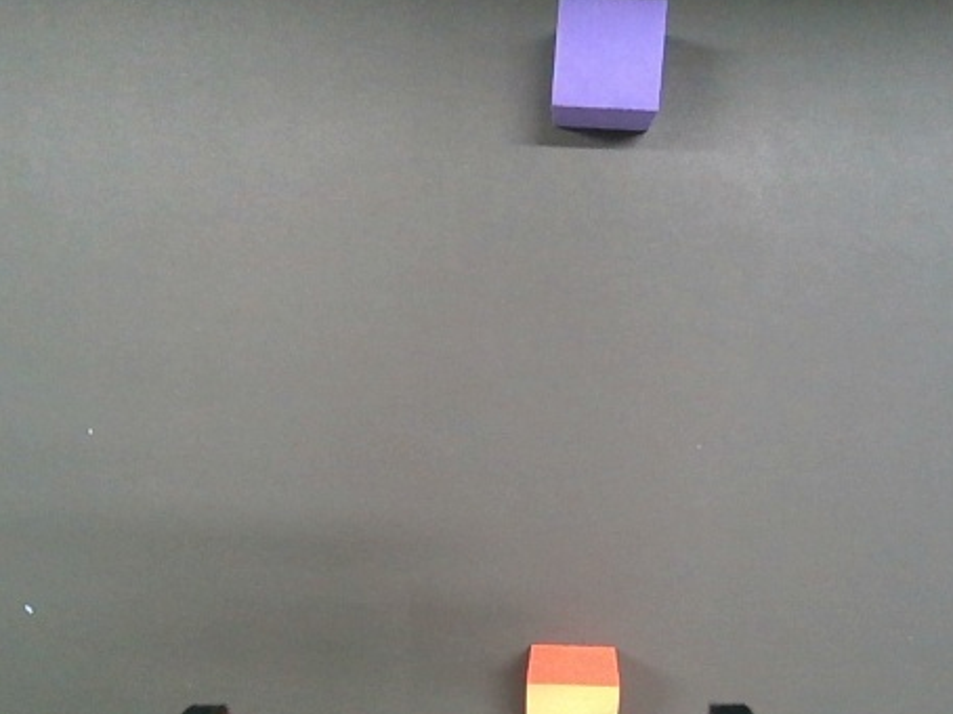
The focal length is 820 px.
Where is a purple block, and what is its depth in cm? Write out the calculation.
Pixel: (611, 38)
Edges: (554, 59), (663, 66)
Span in the image = √((663 − 554)² + (66 − 59)²) = 109 px
Real span ≈ 6.2 cm
Distance = focal length × real span / span in the image = 820 × 6.2 / 109 = 46.6 cm
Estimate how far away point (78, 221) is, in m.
0.553
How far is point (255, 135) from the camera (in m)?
0.533
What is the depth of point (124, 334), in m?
0.565
